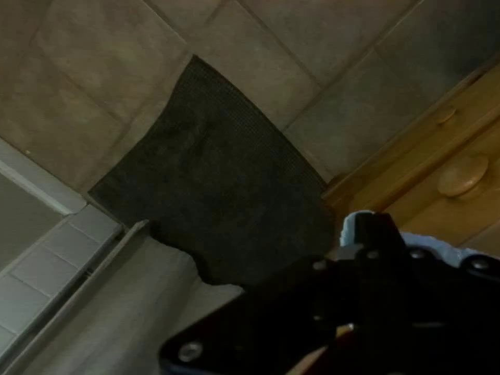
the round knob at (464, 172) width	4.2 centimetres
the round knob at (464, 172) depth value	29.7 centimetres
